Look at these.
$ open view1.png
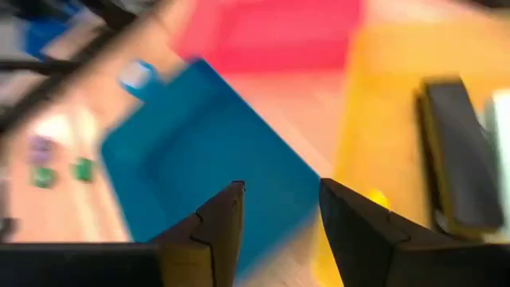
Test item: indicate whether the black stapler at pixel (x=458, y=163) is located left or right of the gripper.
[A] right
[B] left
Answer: [A]
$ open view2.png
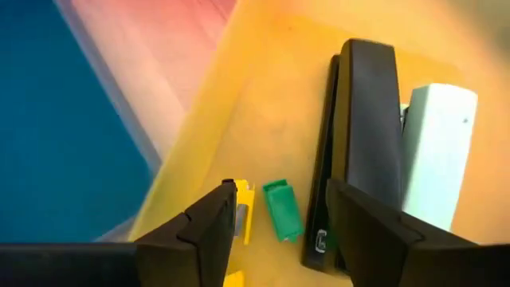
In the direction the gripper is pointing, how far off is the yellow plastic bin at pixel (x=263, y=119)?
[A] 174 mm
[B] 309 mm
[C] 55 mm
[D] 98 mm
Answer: [D]
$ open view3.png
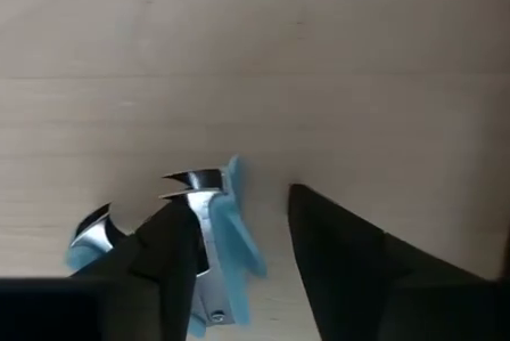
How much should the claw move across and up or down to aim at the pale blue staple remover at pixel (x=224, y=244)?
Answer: 6 mm to the left / 10 mm down
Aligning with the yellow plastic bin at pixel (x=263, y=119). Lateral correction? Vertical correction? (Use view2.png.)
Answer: 5 mm to the left / 4 mm up
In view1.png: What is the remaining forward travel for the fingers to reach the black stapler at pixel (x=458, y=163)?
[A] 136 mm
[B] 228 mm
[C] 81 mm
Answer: [C]
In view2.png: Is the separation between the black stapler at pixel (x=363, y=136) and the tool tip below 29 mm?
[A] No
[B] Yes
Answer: [A]
